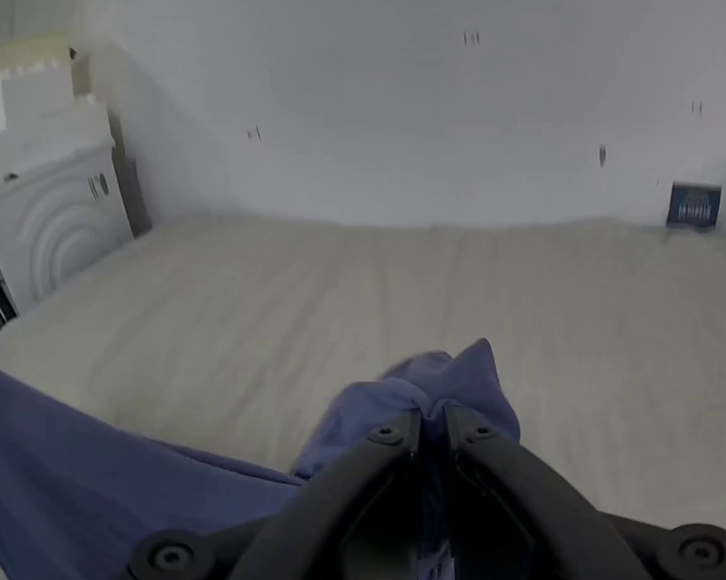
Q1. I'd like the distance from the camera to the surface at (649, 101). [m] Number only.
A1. 0.606

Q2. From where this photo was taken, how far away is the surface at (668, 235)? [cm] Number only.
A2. 64.1

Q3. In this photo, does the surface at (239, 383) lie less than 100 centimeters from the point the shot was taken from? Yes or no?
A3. Yes.

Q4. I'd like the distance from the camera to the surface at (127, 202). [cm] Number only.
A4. 123.5

